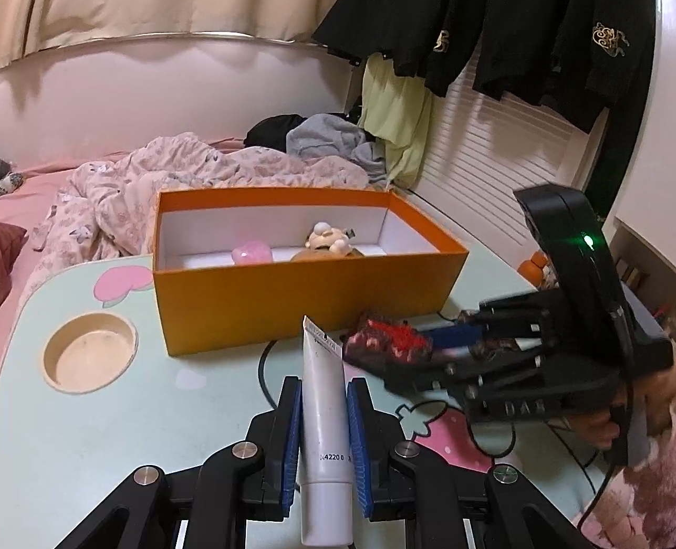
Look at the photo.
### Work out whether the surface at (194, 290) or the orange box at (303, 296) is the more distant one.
the orange box at (303, 296)

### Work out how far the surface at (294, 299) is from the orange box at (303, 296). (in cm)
approx. 0.6 cm

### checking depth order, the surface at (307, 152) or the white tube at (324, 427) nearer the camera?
the white tube at (324, 427)

